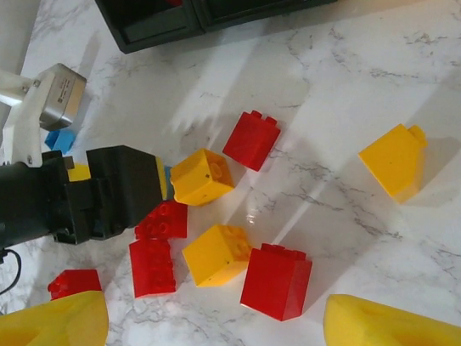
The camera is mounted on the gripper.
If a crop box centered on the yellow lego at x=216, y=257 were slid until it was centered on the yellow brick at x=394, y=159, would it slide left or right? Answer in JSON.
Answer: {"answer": "right"}
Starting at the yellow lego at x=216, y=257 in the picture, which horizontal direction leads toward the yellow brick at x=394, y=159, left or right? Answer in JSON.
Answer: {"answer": "right"}
